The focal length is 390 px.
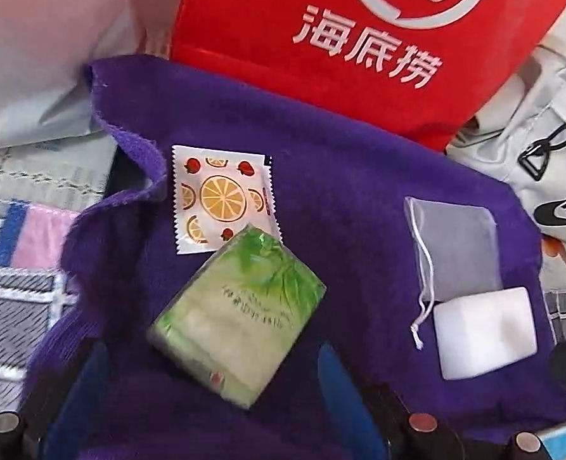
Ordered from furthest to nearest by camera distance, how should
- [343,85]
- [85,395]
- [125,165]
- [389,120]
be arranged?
[389,120], [343,85], [125,165], [85,395]

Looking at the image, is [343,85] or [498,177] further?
[498,177]

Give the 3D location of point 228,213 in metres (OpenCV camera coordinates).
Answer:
(-0.030, -0.009, 0.214)

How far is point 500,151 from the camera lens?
31.2 centimetres

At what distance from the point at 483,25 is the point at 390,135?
0.11 meters

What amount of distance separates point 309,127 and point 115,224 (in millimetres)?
146

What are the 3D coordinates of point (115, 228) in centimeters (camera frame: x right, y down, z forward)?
(-7.1, -0.1, 15.5)

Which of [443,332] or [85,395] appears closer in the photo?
[85,395]

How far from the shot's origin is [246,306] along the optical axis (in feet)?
0.55

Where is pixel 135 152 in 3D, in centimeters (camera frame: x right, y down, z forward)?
(-6.4, -3.5, 15.9)

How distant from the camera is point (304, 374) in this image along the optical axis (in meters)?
0.19

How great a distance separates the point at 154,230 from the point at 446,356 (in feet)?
0.64

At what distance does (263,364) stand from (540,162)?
312 mm

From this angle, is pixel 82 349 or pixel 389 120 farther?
pixel 389 120

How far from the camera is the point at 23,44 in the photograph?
12.3cm

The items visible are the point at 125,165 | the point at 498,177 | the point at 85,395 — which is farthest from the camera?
the point at 498,177

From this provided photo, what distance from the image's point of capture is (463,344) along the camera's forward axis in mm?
217

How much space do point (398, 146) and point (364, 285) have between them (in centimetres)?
10.7

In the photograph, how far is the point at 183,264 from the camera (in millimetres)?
193

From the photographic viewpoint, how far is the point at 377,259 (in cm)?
24.8

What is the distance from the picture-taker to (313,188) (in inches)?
9.98

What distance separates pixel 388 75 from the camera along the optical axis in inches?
9.15

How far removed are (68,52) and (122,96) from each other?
36mm
